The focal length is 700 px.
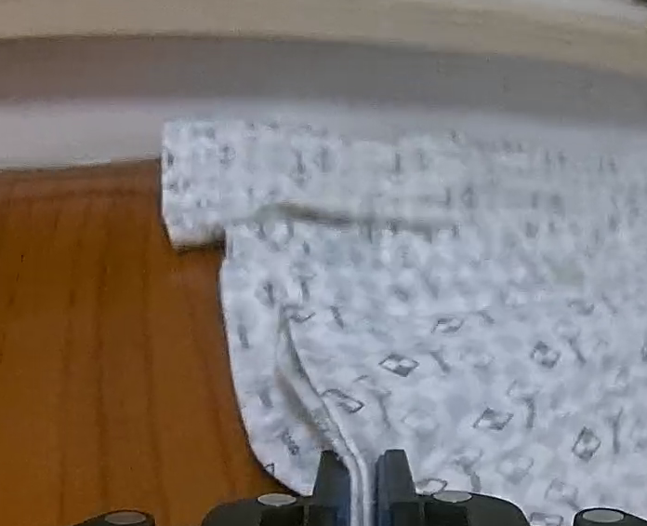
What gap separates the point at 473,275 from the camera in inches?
12.29

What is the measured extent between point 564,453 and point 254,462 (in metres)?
0.101

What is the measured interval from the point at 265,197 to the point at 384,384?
0.469 ft

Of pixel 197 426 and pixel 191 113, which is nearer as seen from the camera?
pixel 197 426

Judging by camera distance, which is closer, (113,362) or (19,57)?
(113,362)

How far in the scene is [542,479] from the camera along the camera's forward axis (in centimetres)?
19.7

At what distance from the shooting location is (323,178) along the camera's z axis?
36.8cm

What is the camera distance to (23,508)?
17.6 cm

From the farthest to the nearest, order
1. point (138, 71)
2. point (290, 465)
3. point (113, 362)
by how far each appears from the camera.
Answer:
point (138, 71), point (113, 362), point (290, 465)

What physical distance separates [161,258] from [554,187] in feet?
0.798

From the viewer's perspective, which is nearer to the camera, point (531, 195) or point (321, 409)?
point (321, 409)

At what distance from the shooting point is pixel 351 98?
44.9 centimetres

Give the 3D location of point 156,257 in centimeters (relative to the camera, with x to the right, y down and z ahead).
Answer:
(-7.6, -0.3, 31.1)

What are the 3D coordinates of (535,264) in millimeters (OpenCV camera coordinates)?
(103, 0, 326)

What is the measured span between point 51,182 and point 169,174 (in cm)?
7.9

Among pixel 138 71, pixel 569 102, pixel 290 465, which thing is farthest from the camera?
pixel 569 102

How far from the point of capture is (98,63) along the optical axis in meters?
0.397

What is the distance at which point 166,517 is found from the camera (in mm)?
181

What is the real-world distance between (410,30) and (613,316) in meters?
0.206

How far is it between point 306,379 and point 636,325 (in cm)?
15.7

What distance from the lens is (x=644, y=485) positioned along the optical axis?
20.3cm

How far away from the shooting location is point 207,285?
293 millimetres

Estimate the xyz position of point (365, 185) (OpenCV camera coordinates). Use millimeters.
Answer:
(22, -41, 368)
